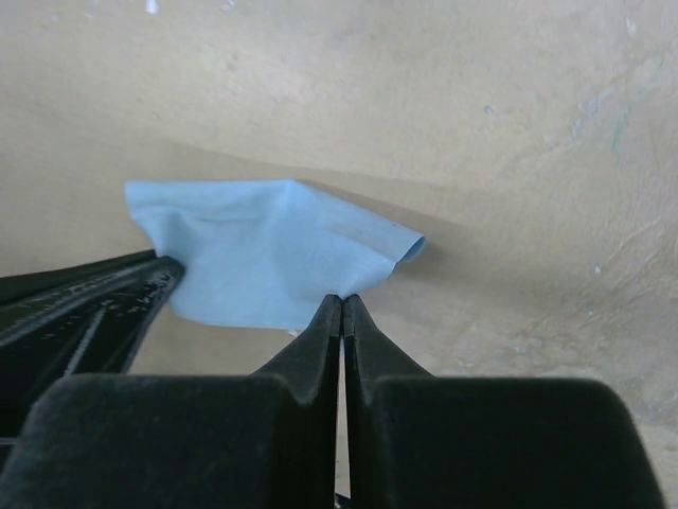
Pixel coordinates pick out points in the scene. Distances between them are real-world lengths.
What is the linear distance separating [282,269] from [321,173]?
47 mm

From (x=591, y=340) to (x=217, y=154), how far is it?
0.190m

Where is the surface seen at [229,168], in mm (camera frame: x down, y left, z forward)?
(-44, 55, 197)

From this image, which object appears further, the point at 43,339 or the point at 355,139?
the point at 355,139

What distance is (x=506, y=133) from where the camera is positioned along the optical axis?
16.4cm

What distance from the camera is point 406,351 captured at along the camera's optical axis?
8.09 inches

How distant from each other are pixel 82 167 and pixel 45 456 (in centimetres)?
22.9

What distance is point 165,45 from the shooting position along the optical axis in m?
0.186

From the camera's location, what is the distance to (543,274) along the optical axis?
0.178 metres

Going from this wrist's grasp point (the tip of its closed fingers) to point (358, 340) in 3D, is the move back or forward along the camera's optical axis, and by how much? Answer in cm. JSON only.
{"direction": "back", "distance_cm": 5.0}

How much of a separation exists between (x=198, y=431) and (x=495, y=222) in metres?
0.165

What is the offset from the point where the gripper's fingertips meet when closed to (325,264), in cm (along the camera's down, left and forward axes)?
(-1.4, 0.6, 0.8)

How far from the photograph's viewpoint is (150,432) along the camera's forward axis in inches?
1.26

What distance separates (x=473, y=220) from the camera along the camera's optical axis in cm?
17.8

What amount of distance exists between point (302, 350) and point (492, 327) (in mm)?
124

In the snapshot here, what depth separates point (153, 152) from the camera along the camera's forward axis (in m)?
0.204

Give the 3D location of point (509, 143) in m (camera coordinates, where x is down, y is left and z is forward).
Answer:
(-0.046, -0.065, 0.165)

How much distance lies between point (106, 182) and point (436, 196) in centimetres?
17.0

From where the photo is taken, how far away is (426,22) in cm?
15.9

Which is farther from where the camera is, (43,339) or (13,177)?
(13,177)

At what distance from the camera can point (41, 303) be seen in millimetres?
140

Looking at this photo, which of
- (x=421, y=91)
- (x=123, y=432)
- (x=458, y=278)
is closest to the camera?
(x=123, y=432)

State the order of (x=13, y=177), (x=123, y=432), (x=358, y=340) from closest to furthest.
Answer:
(x=123, y=432) → (x=358, y=340) → (x=13, y=177)

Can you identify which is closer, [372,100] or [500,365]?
[372,100]

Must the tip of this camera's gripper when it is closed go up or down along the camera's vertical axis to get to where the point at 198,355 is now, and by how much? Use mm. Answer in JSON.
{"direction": "down", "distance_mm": 39}

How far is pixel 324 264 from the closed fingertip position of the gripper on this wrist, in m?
0.018

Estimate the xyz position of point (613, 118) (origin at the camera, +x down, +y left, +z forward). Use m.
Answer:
(-0.053, -0.100, 0.154)
